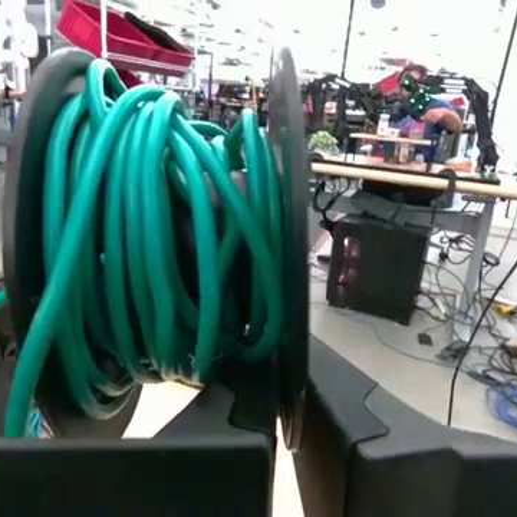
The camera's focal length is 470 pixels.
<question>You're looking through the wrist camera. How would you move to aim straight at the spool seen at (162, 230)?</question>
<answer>Shift 0.9 inches to the left and 1.3 inches up.</answer>
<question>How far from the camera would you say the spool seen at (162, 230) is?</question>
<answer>3.0 inches, roughly.</answer>
